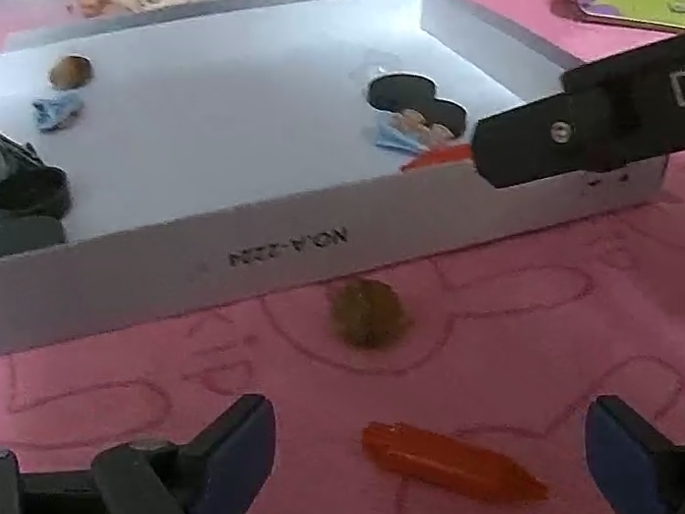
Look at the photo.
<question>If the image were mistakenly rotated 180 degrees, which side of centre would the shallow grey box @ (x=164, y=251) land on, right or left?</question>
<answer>right</answer>
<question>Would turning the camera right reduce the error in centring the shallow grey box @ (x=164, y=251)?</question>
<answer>no</answer>
